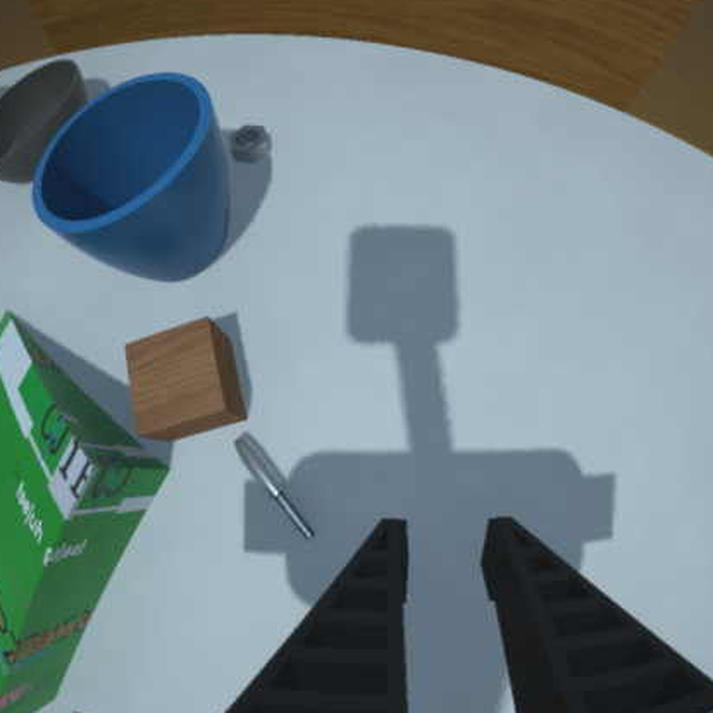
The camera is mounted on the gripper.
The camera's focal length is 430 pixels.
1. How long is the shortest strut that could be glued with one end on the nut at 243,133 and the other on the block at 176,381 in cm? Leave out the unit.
8.1
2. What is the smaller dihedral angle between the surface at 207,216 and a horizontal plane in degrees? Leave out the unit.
81
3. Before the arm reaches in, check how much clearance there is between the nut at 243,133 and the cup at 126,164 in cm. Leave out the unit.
1.8
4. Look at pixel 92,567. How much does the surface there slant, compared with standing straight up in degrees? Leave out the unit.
0
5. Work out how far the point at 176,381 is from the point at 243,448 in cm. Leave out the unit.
3.2
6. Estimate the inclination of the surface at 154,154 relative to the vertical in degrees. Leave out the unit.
11
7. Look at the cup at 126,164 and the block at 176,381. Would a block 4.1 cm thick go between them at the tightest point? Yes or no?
No.
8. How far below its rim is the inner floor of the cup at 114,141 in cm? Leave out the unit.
5.9
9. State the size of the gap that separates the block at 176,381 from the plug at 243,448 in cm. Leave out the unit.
0.6
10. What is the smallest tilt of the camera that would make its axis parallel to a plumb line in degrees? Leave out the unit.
15
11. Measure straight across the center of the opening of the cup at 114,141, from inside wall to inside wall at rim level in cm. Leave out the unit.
5.7
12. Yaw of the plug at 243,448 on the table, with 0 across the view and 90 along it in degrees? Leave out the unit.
53
